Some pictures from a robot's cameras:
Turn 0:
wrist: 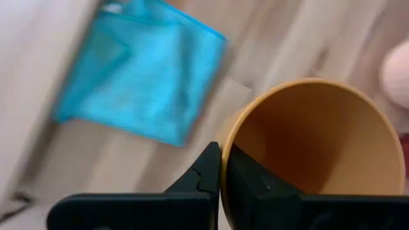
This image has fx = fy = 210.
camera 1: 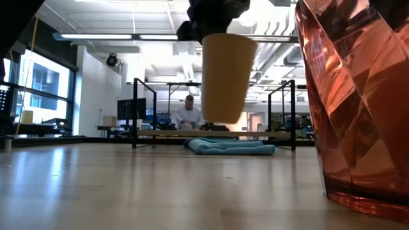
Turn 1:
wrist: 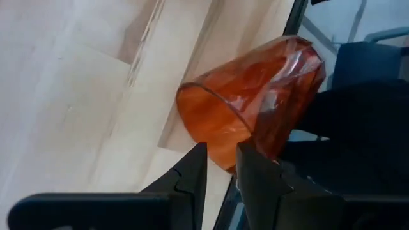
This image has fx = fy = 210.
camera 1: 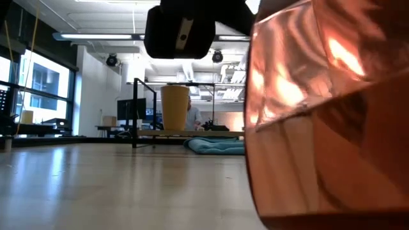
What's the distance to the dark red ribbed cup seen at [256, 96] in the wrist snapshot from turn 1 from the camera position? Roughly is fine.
15cm.
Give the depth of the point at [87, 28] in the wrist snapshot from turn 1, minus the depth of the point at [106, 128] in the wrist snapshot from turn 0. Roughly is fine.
-13cm.
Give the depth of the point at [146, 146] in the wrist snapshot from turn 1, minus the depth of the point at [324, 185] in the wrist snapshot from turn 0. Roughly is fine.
6cm.
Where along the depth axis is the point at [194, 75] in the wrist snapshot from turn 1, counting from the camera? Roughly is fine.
19cm.
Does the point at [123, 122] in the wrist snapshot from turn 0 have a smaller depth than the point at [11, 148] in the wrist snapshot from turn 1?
No.
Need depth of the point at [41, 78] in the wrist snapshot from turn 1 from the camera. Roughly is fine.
14cm.
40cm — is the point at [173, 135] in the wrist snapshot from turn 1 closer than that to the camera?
Yes.
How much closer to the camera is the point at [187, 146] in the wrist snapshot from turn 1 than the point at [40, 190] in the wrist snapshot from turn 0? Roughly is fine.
7cm.
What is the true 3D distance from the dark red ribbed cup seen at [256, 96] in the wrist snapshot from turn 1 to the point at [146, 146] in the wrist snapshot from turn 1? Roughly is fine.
11cm.
